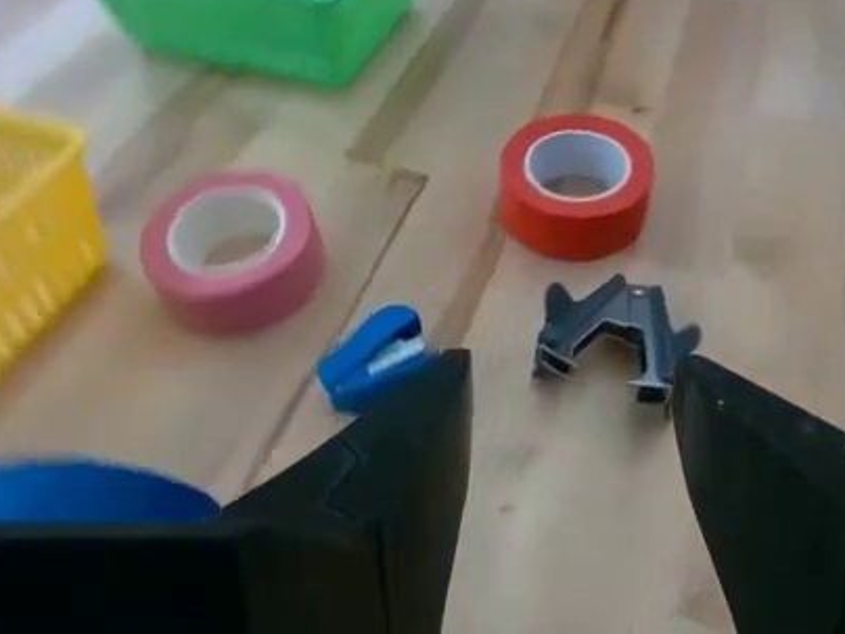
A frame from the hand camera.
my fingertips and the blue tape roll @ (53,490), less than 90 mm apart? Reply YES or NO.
NO.
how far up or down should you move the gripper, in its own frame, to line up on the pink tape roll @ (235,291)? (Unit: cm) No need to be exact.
3 cm down.
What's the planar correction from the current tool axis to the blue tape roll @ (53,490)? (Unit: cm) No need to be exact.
11 cm left, then 4 cm down.
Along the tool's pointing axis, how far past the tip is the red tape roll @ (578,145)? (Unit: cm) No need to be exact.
Approx. 18 cm.
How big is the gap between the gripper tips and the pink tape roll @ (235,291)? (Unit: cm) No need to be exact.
Approx. 16 cm.
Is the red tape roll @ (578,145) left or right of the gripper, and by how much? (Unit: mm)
17 mm right.
